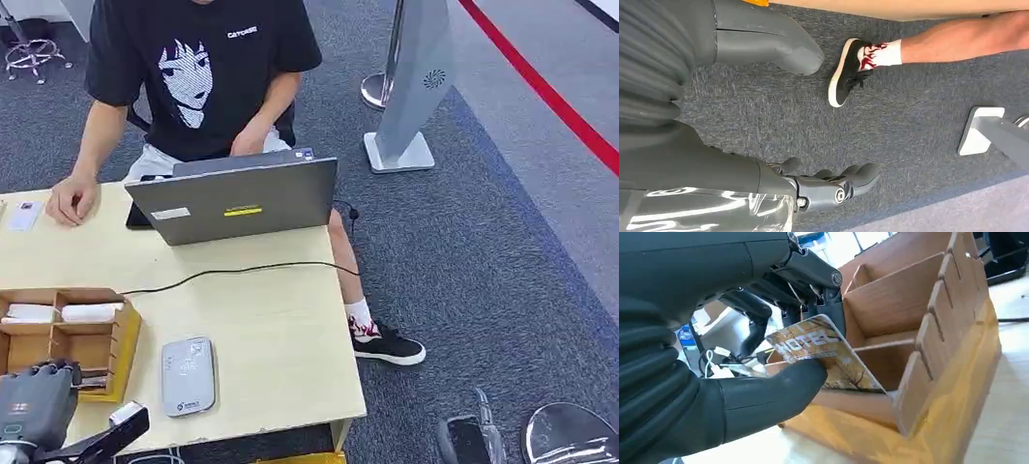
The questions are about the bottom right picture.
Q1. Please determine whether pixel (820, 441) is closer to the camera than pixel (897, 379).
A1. no

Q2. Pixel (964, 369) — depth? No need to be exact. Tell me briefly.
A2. The range from the camera to pixel (964, 369) is 14 cm.

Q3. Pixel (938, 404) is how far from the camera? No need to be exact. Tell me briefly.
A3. Looking through the camera, pixel (938, 404) is about 11 cm away.

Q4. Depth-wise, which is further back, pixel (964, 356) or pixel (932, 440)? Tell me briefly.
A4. Between pixel (964, 356) and pixel (932, 440), the one lying at greater depth is pixel (964, 356).

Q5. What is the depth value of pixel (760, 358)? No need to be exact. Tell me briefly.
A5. Looking through the camera, pixel (760, 358) is about 55 cm away.

